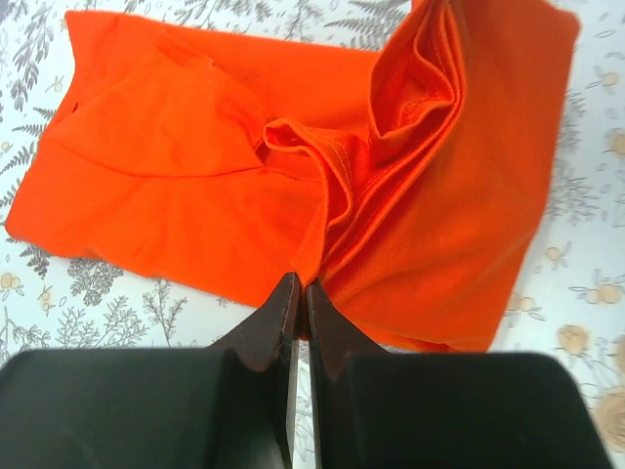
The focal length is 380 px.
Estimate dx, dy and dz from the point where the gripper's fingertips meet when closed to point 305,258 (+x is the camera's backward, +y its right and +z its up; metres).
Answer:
(0.002, 0.002, 0.010)

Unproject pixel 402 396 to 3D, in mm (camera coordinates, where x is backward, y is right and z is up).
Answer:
(-31, 8, -13)

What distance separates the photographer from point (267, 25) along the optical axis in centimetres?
32.0

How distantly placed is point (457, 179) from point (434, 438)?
17.1cm

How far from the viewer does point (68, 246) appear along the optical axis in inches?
12.10

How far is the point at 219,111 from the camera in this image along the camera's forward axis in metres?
0.305

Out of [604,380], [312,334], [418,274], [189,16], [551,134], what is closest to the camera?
[312,334]

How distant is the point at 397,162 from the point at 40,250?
320 mm

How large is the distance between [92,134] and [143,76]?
2.53 inches

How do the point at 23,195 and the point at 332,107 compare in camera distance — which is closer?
the point at 332,107

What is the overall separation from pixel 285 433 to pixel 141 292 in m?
0.278

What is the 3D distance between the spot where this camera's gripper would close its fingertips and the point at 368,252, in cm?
3.3

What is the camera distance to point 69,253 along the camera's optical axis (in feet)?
1.010

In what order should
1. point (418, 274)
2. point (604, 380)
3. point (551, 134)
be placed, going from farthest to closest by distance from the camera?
point (604, 380), point (551, 134), point (418, 274)

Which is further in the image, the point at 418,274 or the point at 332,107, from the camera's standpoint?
the point at 332,107

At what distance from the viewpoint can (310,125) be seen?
0.297m

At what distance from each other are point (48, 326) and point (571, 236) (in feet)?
1.342

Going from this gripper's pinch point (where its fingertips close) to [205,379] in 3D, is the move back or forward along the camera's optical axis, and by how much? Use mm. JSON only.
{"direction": "back", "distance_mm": 117}

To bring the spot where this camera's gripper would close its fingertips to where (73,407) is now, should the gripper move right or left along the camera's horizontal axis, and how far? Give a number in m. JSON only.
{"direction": "left", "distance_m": 0.017}

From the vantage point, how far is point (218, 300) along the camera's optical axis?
29.5 centimetres

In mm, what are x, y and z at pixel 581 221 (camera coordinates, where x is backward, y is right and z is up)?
(-259, 189, 11)

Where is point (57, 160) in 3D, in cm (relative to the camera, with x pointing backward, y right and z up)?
(-31.1, -20.4, 6.3)

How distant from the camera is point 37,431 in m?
0.029

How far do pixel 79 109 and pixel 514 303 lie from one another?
0.362 meters

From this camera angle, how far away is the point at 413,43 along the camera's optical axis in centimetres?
15.8

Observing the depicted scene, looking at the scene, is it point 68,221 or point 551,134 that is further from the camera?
point 68,221

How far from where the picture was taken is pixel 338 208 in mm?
150
